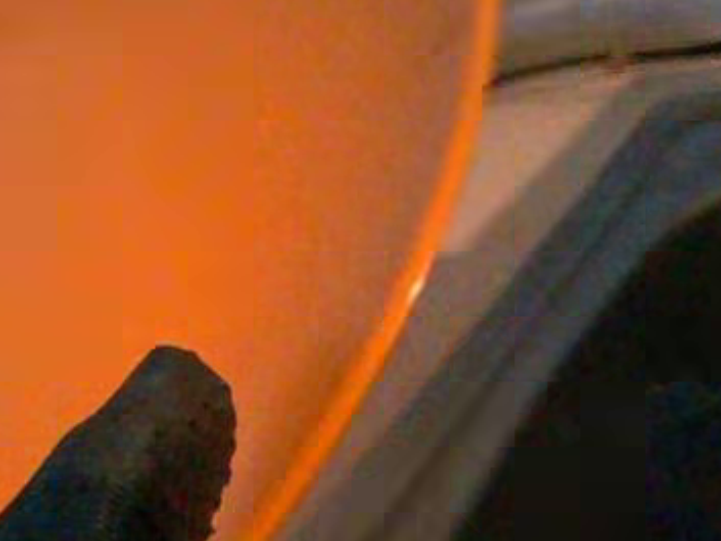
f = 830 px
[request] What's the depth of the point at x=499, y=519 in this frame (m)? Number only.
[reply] 0.226
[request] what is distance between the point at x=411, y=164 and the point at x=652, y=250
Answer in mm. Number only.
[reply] 204
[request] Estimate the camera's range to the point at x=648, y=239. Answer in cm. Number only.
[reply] 30.4
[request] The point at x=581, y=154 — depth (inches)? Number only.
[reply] 14.6
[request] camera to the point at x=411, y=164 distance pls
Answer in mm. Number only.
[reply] 126
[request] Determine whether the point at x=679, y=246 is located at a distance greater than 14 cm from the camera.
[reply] Yes
